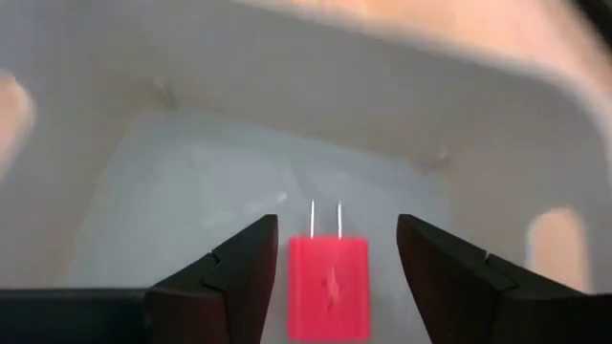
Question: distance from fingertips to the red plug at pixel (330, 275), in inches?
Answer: 0.8 inches

